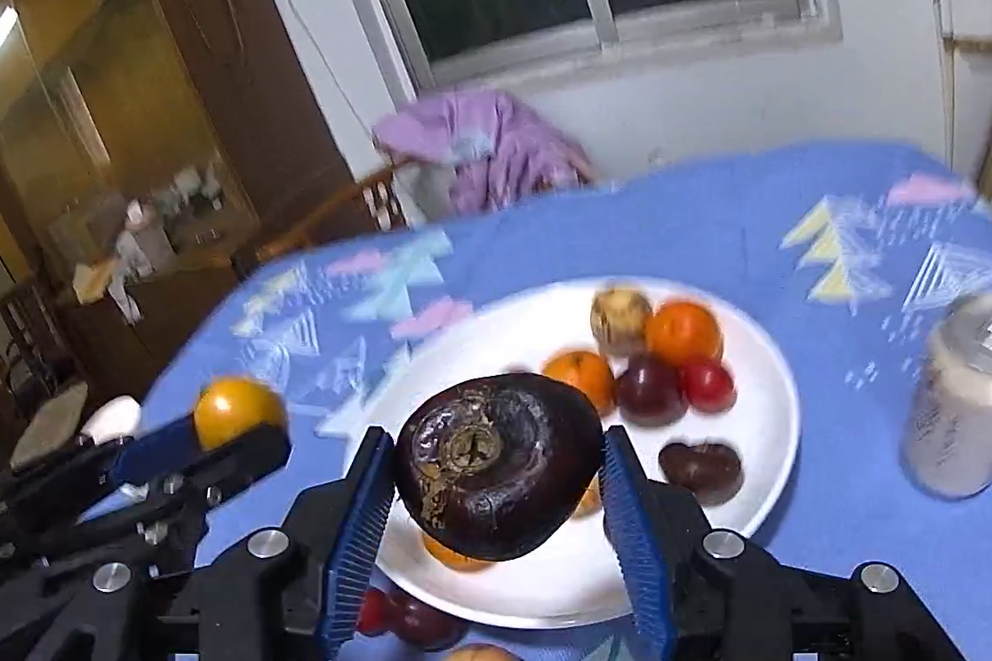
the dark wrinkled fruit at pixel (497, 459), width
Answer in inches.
Just about 1.6 in.
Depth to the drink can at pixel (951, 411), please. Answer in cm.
It's about 17.6 cm away.
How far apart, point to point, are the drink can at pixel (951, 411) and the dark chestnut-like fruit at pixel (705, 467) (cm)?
It's about 12.2 cm.
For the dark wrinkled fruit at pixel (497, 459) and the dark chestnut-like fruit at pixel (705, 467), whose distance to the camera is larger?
The dark chestnut-like fruit, it's more distant.
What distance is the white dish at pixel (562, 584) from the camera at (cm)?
It's 23.8 cm away.
